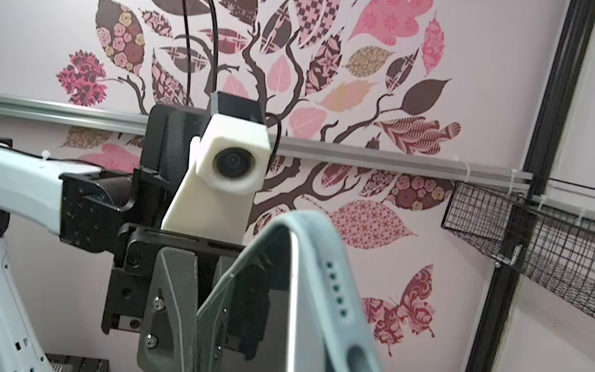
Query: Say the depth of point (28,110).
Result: 61.7 cm
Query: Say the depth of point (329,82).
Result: 77.1 cm
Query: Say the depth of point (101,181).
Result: 33.3 cm
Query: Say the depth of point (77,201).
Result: 32.3 cm
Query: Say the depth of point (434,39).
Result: 80.7 cm
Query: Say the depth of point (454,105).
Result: 84.1 cm
